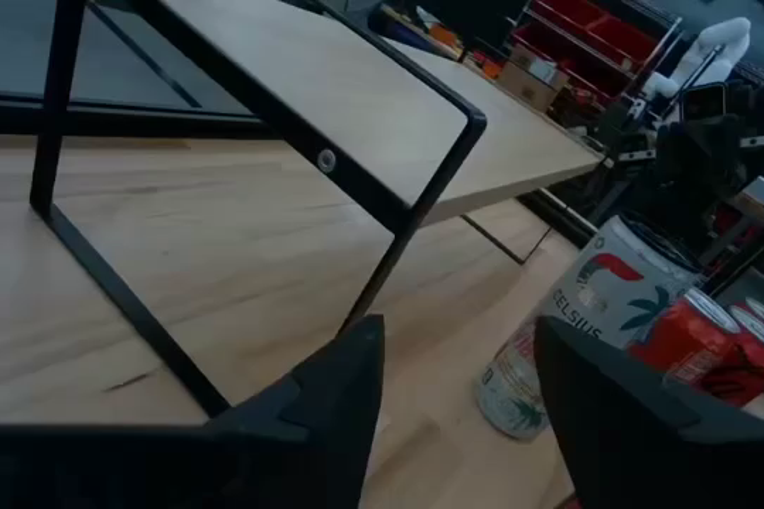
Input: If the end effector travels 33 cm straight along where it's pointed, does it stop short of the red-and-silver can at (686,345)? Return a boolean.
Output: False
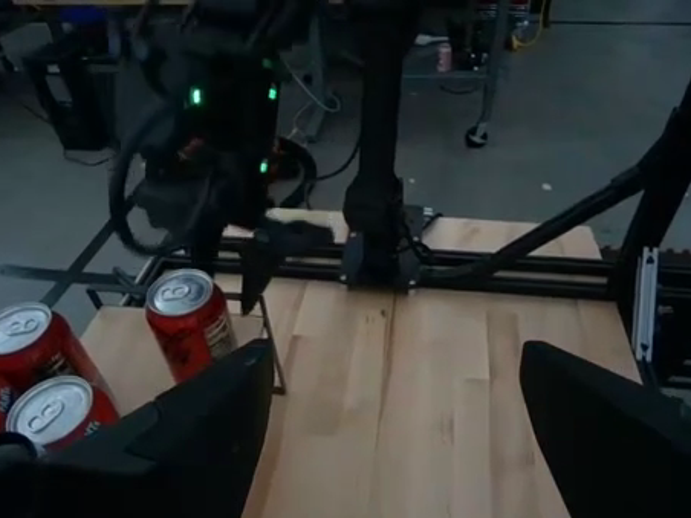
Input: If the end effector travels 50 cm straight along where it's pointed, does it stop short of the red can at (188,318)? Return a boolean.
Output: False
